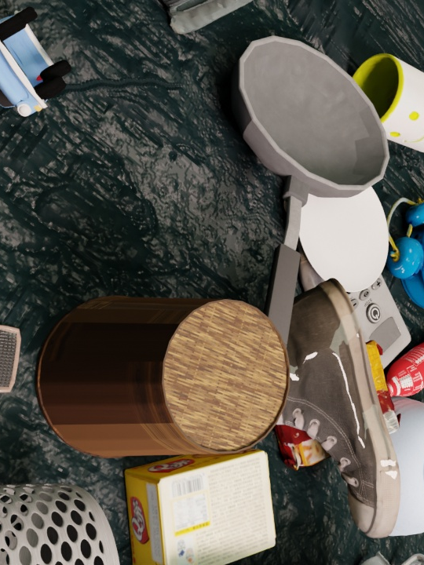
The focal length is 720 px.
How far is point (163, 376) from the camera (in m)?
0.47
